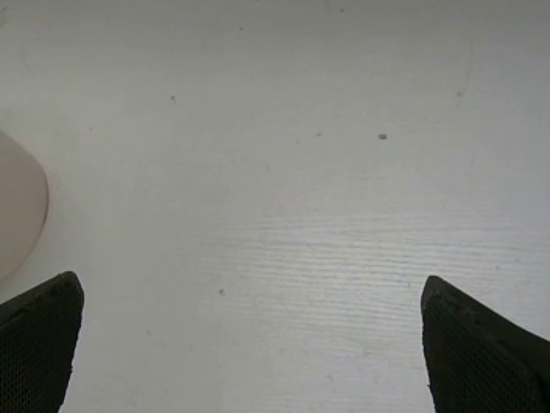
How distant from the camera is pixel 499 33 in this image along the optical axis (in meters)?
0.524

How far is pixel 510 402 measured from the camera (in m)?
0.090

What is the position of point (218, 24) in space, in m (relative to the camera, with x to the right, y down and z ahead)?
(-0.055, -0.180, 0.608)

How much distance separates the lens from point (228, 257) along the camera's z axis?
0.514 meters

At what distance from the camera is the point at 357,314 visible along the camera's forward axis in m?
0.468

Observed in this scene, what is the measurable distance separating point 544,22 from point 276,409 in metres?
0.387

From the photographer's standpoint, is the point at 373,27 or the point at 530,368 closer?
the point at 530,368

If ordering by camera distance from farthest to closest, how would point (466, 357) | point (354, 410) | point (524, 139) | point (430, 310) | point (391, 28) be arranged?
point (391, 28) → point (524, 139) → point (354, 410) → point (430, 310) → point (466, 357)

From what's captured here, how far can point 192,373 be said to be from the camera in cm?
48.5

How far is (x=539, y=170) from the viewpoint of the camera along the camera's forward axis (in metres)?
0.472

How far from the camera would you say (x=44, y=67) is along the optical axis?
2.136 ft

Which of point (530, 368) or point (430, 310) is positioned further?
point (430, 310)

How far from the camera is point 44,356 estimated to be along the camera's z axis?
0.126 metres

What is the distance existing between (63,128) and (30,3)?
0.183 metres

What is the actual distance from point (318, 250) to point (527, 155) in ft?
0.592

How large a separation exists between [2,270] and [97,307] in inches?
4.03

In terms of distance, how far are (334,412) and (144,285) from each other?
0.638ft

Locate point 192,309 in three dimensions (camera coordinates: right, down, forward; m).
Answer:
(-0.069, 0.086, 0.506)

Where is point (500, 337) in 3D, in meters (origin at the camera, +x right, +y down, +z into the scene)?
(0.038, 0.022, 0.102)

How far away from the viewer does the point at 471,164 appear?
0.488m

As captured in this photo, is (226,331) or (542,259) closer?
(542,259)

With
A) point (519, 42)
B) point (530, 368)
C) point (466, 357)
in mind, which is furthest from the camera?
point (519, 42)

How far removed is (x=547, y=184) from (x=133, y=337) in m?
0.355
